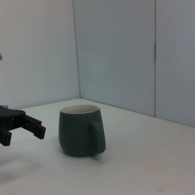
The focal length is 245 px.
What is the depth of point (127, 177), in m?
0.40
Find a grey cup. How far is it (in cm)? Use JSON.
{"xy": [81, 130], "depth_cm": 46.7}
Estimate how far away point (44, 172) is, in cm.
43.3
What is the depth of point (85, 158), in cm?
47.5
